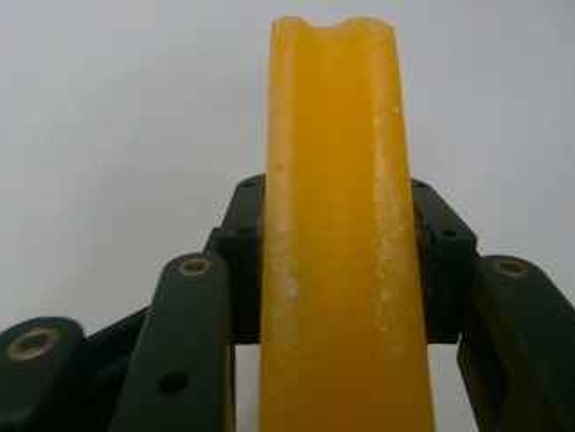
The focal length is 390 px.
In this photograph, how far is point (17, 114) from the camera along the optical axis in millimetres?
192

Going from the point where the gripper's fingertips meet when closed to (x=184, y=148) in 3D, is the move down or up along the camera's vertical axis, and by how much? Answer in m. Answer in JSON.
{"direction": "up", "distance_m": 0.040}

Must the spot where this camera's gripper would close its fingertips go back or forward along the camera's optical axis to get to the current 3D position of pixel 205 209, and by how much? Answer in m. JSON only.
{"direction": "forward", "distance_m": 0.067}

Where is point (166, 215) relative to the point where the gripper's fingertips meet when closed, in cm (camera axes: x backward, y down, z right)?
(-6.5, -0.8, -6.9)

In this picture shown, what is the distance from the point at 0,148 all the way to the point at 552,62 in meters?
0.288

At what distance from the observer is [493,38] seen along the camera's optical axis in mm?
213

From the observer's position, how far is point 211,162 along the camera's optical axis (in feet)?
0.612

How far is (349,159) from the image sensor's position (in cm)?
8.3

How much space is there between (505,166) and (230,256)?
0.544 ft

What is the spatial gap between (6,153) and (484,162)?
0.229 meters

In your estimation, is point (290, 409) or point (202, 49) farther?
point (202, 49)

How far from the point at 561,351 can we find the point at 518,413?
1.1cm

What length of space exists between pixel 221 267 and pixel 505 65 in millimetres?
207

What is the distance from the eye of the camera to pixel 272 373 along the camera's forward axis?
0.228 feet

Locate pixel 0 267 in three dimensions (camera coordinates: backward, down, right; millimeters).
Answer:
(-170, 22, -121)

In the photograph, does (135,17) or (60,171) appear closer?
(60,171)

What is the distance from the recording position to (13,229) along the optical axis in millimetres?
175

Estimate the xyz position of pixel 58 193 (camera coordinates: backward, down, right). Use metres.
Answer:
(-0.180, -0.010, -0.103)

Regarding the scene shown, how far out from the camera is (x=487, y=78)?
20.5cm

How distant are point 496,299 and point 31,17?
9.91 inches

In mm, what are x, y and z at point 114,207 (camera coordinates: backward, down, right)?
(-179, -4, -78)

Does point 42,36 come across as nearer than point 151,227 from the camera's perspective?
No

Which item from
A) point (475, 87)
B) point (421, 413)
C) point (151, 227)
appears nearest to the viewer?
point (421, 413)

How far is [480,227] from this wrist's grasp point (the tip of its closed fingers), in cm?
10.2

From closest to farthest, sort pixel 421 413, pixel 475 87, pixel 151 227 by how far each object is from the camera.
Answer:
1. pixel 421 413
2. pixel 151 227
3. pixel 475 87

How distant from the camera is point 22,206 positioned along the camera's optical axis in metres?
0.178

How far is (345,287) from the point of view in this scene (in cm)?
7.4
